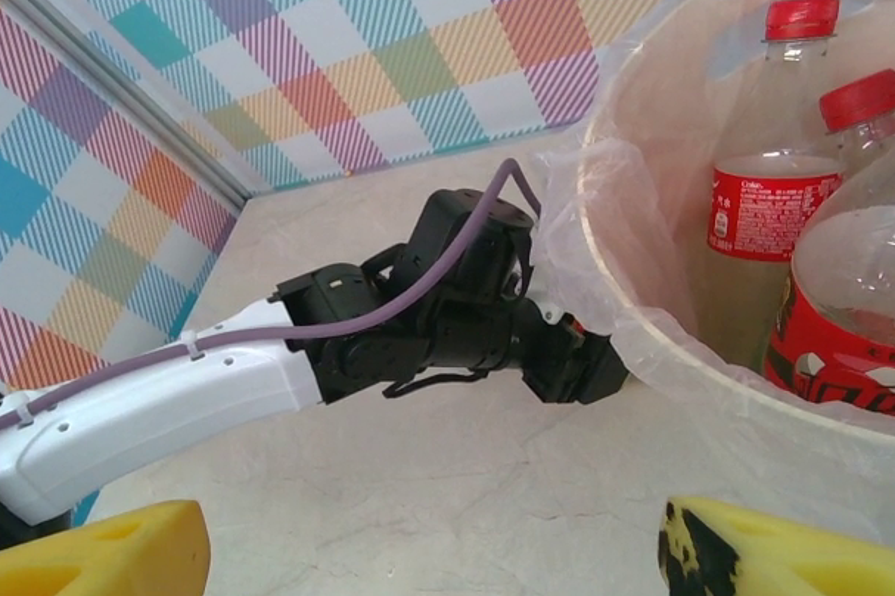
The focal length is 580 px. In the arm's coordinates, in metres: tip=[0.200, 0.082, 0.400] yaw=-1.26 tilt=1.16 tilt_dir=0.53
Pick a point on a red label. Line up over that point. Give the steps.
Red label: pixel (758, 213)
Where the gripper would land: below the picture
Offset right in the picture: about 0.103 m
Offset up in the picture: about 0.193 m
Picture right, in the arm's axes = (cos(yaw), sin(yaw)) = (cos(-1.26), sin(-1.26)) = (0.306, -0.952)
Picture up, in the arm's axes = (-sin(yaw), cos(yaw)) = (0.952, 0.306)
Move = offset right * picture right + offset up * picture up = 0.103 * (0.306, -0.952) + 0.193 * (0.952, 0.306) = (0.215, -0.039) m
Target = tip + move = (0.200, 0.082) + (0.215, -0.039) = (0.415, 0.043) m
Length of the move = sqrt(0.215^2 + (-0.039)^2) = 0.219 m
Lined up already (within 0.02 m)? 0.219 >= 0.02, so no
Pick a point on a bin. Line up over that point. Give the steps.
Bin: pixel (621, 248)
Where the gripper would land: below the picture
Offset right in the picture: about 0.034 m
Offset up in the picture: about 0.143 m
Picture right, in the arm's axes = (cos(yaw), sin(yaw)) = (cos(-1.26), sin(-1.26)) = (0.306, -0.952)
Picture up, in the arm's axes = (-sin(yaw), cos(yaw)) = (0.952, 0.306)
Move = offset right * picture right + offset up * picture up = 0.034 * (0.306, -0.952) + 0.143 * (0.952, 0.306) = (0.147, 0.011) m
Target = tip + move = (0.200, 0.082) + (0.147, 0.011) = (0.347, 0.093) m
Length of the move = sqrt(0.147^2 + 0.011^2) = 0.147 m
Lined up already (within 0.02 m)? 0.147 >= 0.02, so no
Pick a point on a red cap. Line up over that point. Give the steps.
Red cap: pixel (810, 16)
Where the gripper would land: below the picture
Offset right in the picture: about 0.147 m
Offset up in the picture: about 0.250 m
Picture right, in the arm's axes = (cos(yaw), sin(yaw)) = (cos(-1.26), sin(-1.26)) = (0.306, -0.952)
Picture up, in the arm's axes = (-sin(yaw), cos(yaw)) = (0.952, 0.306)
Move = offset right * picture right + offset up * picture up = 0.147 * (0.306, -0.952) + 0.250 * (0.952, 0.306) = (0.283, -0.063) m
Target = tip + move = (0.200, 0.082) + (0.283, -0.063) = (0.483, 0.019) m
Length of the move = sqrt(0.283^2 + (-0.063)^2) = 0.290 m
Lined up already (within 0.02 m)? 0.290 >= 0.02, so no
